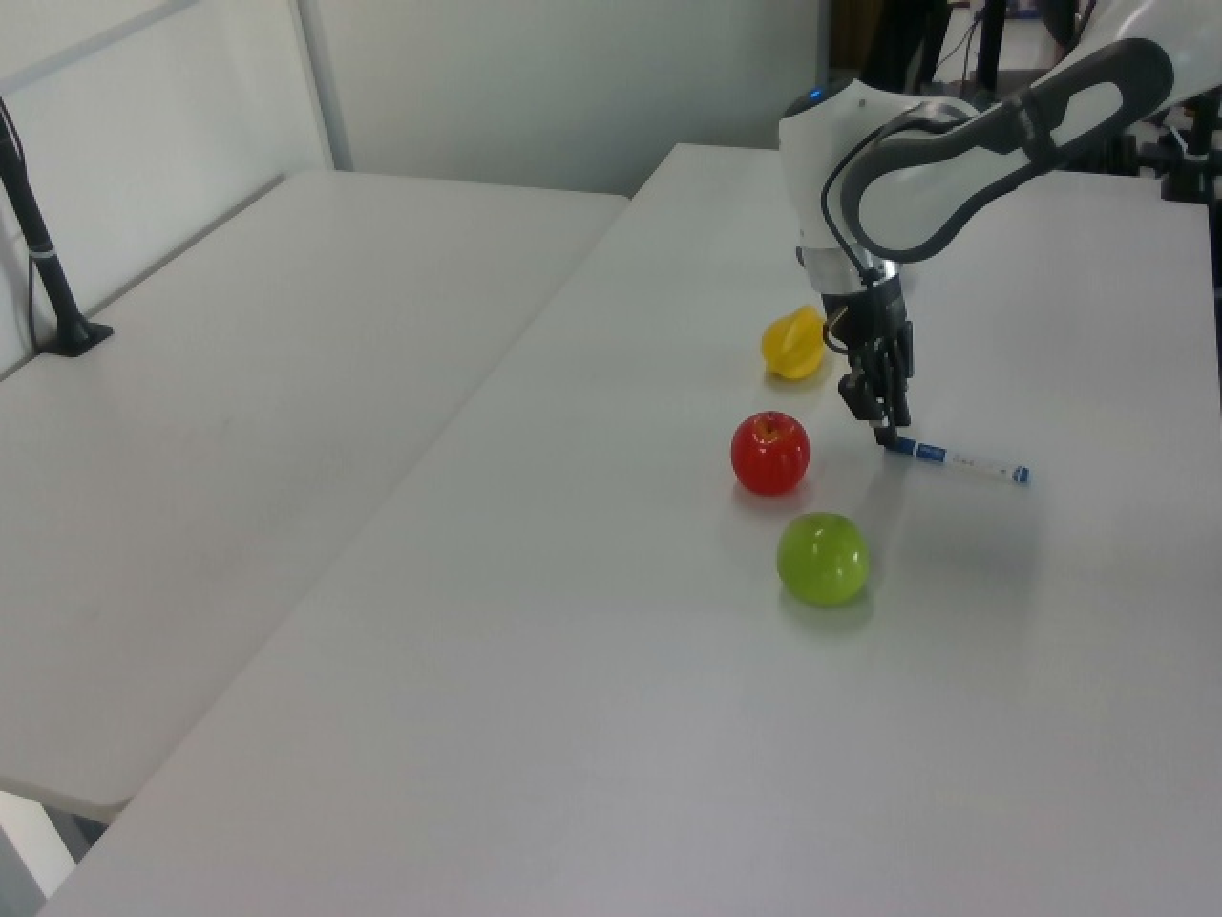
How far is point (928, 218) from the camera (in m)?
0.918
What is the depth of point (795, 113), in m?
1.012
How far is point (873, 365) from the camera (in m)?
1.119
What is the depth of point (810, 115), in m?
1.003
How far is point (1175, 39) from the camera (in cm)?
82.9
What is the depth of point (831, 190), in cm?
102.7
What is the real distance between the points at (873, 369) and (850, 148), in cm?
21.8
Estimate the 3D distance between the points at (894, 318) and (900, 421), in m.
0.141
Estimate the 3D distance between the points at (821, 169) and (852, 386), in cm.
20.9
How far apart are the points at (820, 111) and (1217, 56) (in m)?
0.304
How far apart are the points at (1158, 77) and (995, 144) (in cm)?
11.6
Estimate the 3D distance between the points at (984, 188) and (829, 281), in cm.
20.3
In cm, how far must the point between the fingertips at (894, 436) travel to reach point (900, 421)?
1.8
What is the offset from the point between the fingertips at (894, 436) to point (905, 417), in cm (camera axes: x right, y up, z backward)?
1.2, 2.0, 0.1
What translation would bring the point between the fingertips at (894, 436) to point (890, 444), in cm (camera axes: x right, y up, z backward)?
-1.0, -0.8, 2.5
